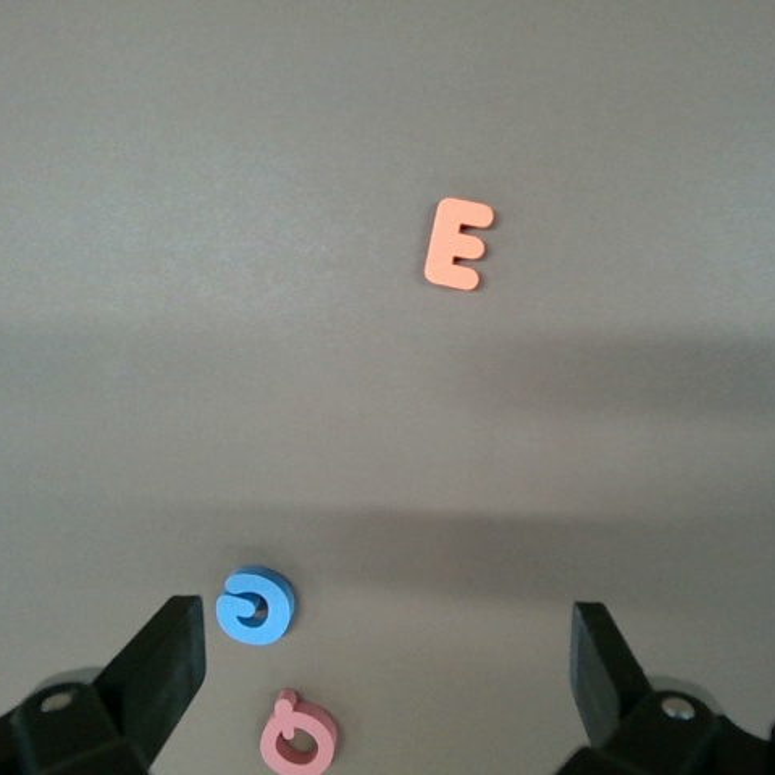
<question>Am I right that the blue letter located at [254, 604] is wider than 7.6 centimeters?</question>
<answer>No.</answer>
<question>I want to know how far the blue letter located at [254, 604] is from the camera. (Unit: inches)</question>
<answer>10.2 inches.</answer>
